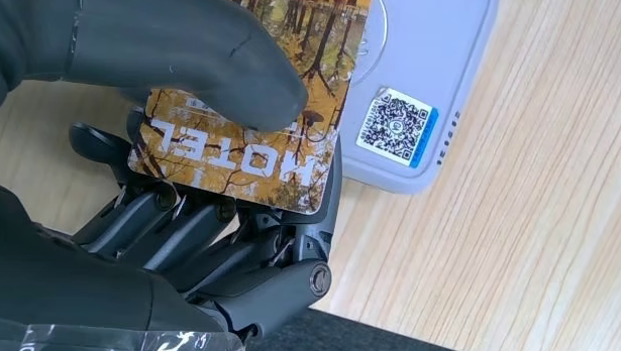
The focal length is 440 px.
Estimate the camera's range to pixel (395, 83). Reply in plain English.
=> The depth of pixel (395, 83) is 14.9 centimeters.
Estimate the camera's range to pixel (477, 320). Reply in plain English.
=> The depth of pixel (477, 320) is 21.3 centimeters.
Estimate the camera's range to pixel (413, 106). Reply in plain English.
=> The depth of pixel (413, 106) is 15.3 centimeters.
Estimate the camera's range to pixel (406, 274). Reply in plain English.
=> The depth of pixel (406, 274) is 19.8 centimeters.
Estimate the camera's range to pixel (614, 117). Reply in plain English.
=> The depth of pixel (614, 117) is 21.0 centimeters.
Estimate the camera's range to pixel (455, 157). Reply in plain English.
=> The depth of pixel (455, 157) is 19.3 centimeters.
